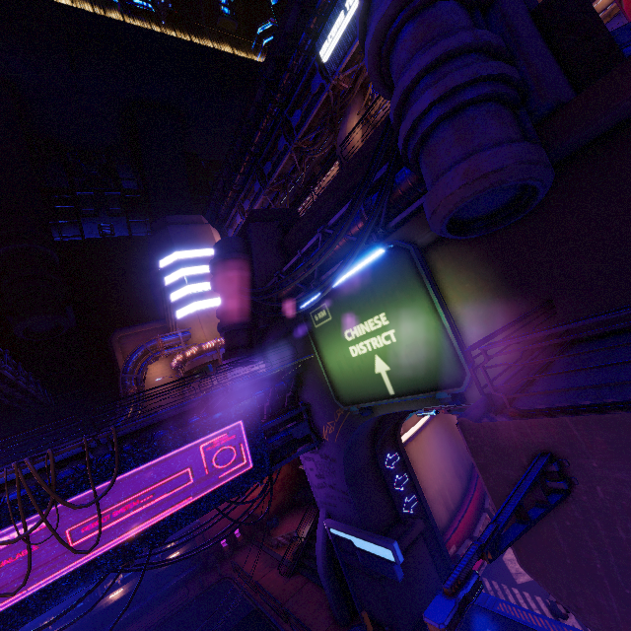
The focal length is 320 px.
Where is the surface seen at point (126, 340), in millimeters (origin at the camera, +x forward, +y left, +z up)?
(43656, 26126, -3479)

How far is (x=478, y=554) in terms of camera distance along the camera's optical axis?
344cm

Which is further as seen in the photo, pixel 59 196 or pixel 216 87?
pixel 216 87

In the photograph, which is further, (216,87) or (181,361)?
(216,87)

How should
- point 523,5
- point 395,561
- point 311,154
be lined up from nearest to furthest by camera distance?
point 523,5 → point 395,561 → point 311,154

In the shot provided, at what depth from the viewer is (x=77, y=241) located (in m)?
60.8

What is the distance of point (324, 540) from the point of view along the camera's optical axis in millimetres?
20109

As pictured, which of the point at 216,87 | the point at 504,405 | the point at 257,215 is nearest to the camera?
the point at 504,405

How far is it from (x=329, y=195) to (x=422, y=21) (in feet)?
35.0

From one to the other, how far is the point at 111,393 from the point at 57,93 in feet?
164

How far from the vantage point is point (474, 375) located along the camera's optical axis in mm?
5641

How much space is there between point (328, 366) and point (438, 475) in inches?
577

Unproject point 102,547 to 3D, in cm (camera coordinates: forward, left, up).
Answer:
(1236, 836, -910)

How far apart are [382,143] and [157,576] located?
41205 millimetres

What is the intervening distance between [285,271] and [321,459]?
12035 millimetres

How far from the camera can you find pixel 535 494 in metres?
4.45

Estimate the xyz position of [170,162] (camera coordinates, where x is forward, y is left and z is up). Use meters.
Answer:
(63.94, 29.47, 31.07)

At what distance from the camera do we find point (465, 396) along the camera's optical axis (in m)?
11.3

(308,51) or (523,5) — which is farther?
(308,51)

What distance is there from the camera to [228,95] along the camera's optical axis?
64812 millimetres

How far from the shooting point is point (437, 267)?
36.2ft

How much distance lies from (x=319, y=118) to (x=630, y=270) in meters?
34.6

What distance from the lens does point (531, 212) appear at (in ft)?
28.0
